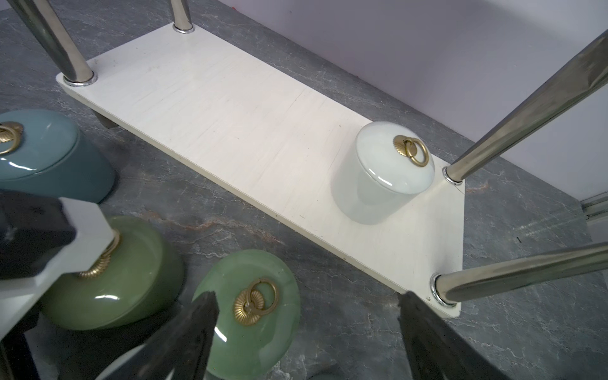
Q: Suppose the gripper slides to the right. Is it moving toward the white canister? Format: JSON
A: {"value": true}
Q: Is the gap between the gripper fingertips and the teal cylinder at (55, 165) larger than 40 cm, measured in a straight line? Format: JSON
A: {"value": false}
